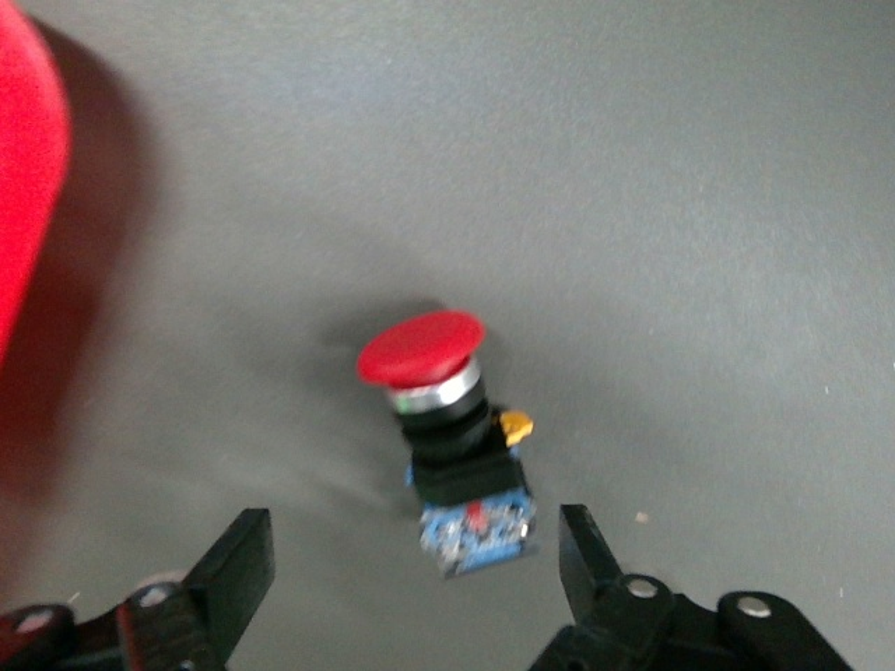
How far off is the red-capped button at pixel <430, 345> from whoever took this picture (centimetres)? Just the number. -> 15.3
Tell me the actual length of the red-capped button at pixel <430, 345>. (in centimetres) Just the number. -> 3.8
